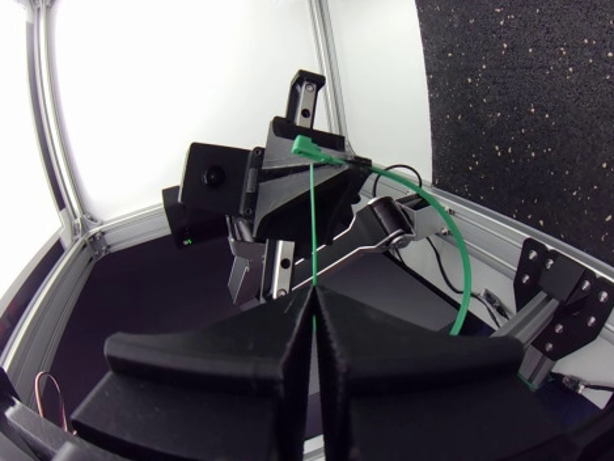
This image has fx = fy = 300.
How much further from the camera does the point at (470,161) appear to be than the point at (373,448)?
37.2 cm
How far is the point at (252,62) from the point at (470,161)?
57.6 cm
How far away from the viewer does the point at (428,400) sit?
3.8 cm
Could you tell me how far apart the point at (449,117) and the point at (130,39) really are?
74.1 cm
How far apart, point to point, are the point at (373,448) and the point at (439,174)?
51.9 cm
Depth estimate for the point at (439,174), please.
48.2 cm
